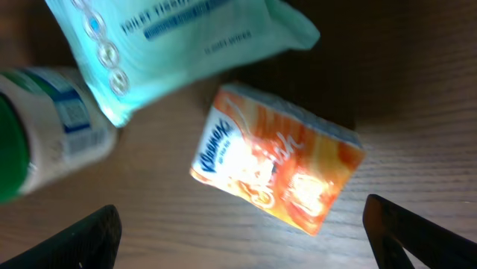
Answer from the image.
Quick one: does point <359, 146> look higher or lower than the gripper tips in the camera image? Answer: higher
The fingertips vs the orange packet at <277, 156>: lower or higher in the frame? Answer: lower
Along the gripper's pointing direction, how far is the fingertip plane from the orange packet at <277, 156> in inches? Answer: 1.0
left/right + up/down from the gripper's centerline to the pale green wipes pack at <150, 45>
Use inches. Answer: 1.7 left; 2.4 up
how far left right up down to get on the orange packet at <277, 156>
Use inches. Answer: 0.7 right; 0.6 up
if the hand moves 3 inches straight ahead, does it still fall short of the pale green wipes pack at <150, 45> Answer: no
